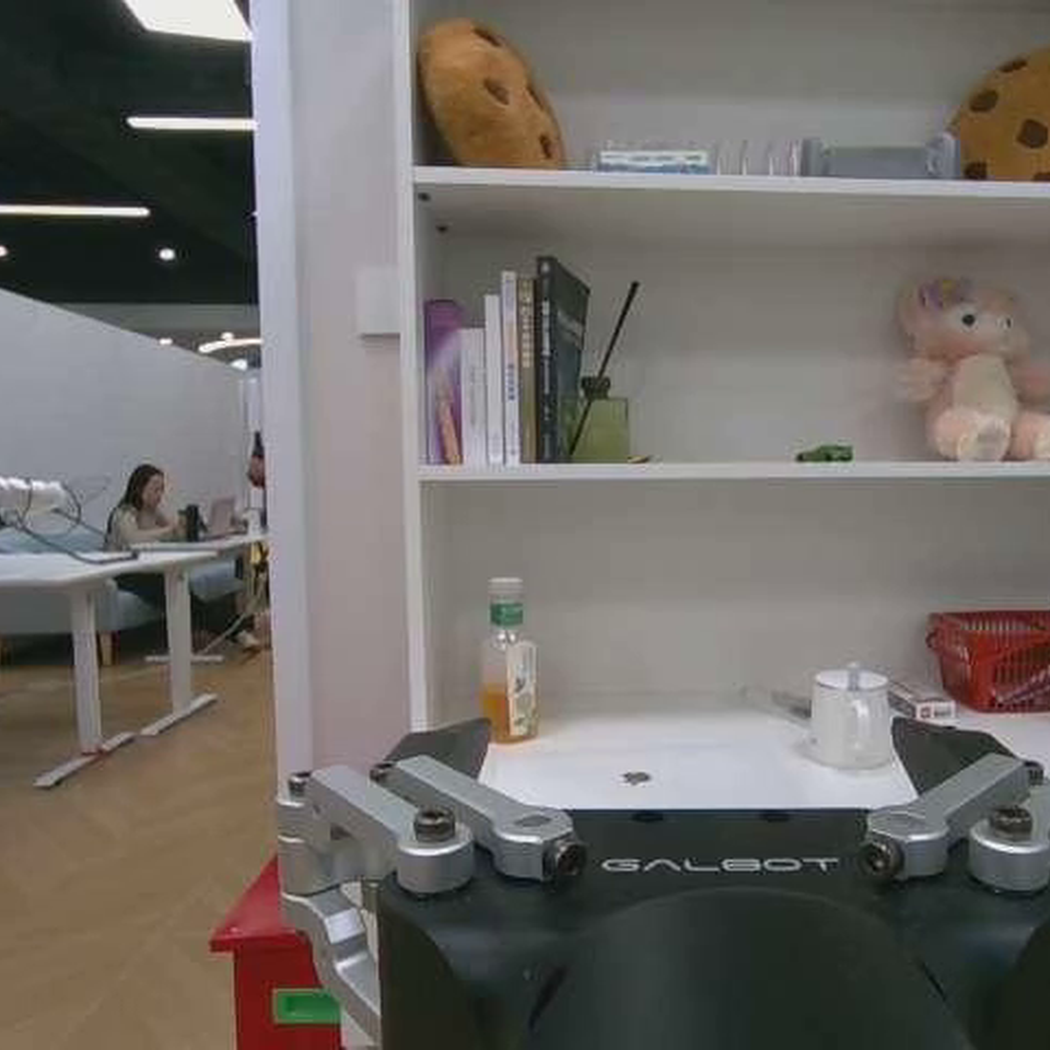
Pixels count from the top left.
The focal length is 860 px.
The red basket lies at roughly 117.3 cm from the camera.
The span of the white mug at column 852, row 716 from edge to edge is 8.8 cm.
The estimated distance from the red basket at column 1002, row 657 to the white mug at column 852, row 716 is 33.4 cm.
